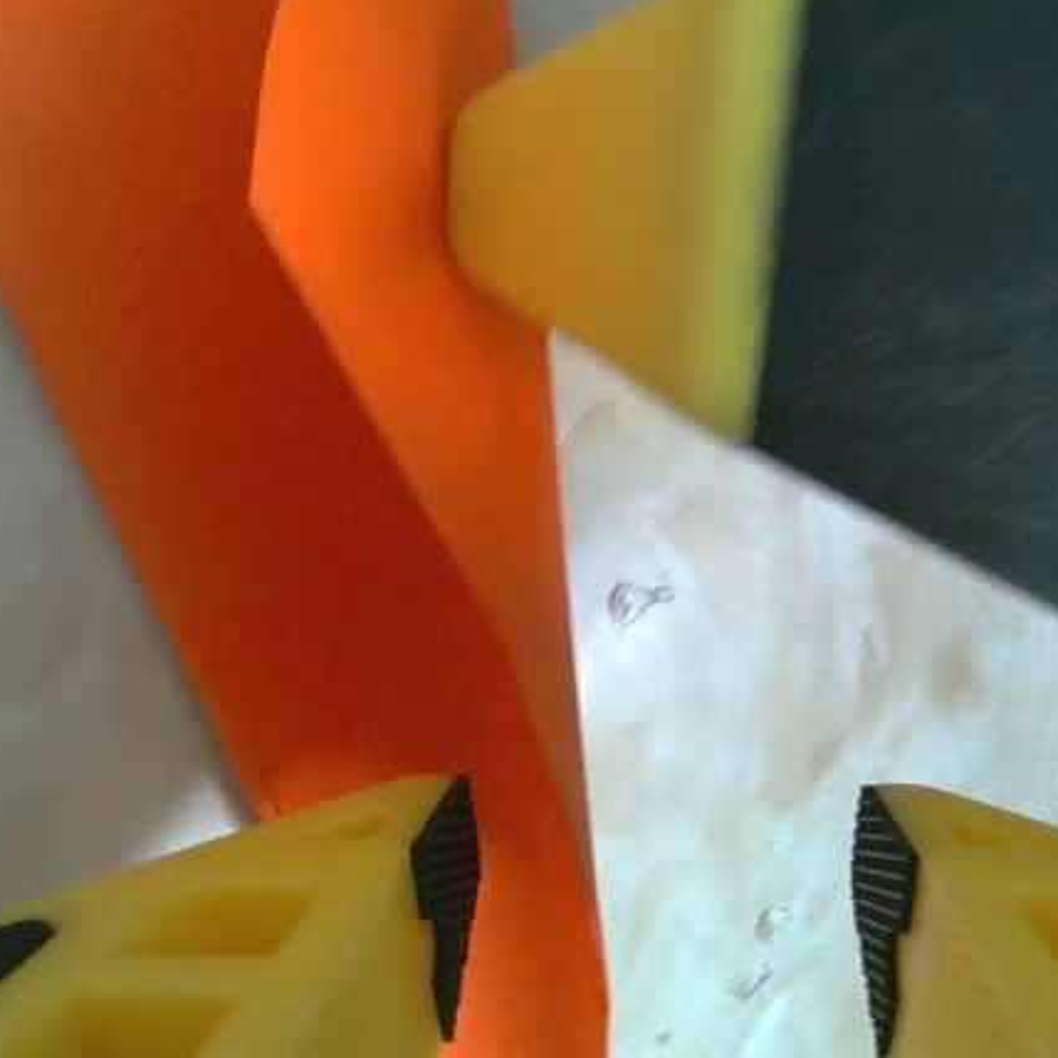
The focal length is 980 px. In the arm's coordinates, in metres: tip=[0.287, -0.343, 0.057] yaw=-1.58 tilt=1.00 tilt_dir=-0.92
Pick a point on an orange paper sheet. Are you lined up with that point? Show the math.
Orange paper sheet: at (305, 416)
Going straight down, the gripper lands at: (446, 777)
Error right in the picture: about -0.018 m
Error up in the picture: about 0.041 m
Picture right, in the arm's axes = (cos(yaw), sin(yaw)) = (cos(-1.58), sin(-1.58)) = (-0.009, -1.000)
Picture up, in the arm's axes = (-sin(yaw), cos(yaw)) = (1.000, -0.009)
Move = error right * picture right + error up * picture up = -0.018 * (-0.009, -1.000) + 0.041 * (1.000, -0.009) = (0.041, 0.018) m
New position = tip + move = (0.287, -0.343) + (0.041, 0.018) = (0.328, -0.325) m
Distance to move = sqrt(0.041^2 + 0.018^2) = 0.045 m
Lined up (within 0.02 m)? 0.045 >= 0.02, so no
